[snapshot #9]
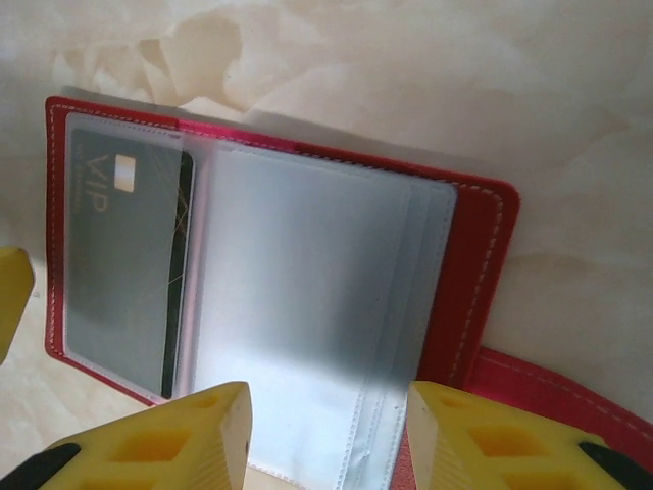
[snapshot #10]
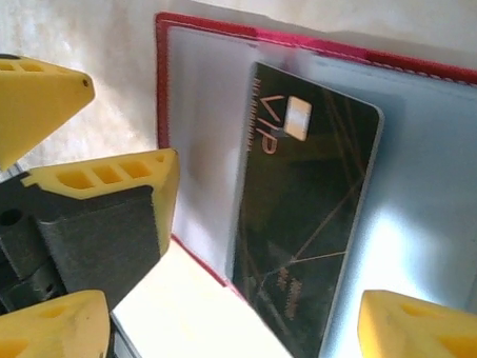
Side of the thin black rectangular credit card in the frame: right.
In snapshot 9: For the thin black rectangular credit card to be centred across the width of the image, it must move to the right.
